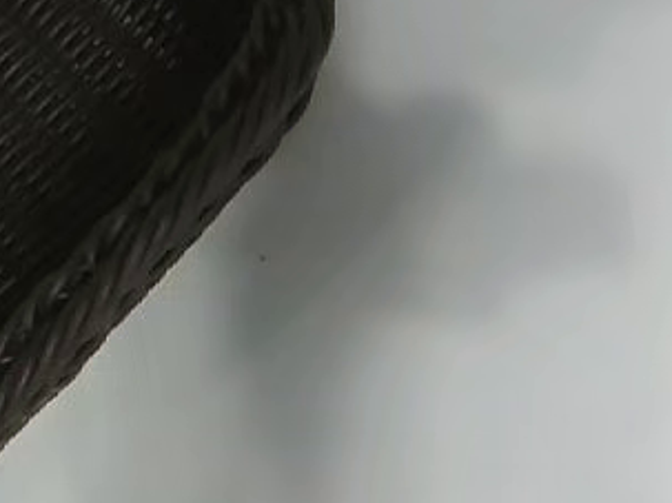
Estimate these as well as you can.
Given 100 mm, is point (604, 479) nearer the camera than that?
Nope.
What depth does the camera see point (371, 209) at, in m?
0.326 m.
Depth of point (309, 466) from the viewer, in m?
0.323 m.
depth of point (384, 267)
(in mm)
322 mm.
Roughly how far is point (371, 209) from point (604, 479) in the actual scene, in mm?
99 mm.
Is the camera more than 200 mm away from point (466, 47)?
Yep.
